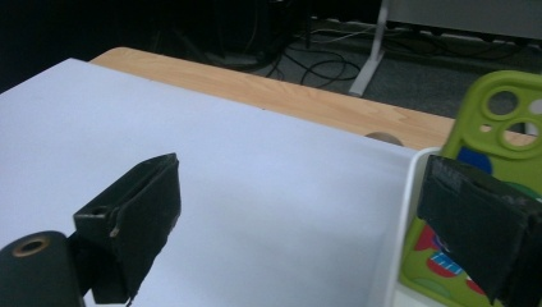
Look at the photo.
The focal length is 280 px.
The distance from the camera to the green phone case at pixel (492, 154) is 149 mm.
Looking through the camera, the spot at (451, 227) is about 80 mm away.
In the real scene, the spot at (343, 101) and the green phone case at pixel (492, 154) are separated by 257 mm, point to point.
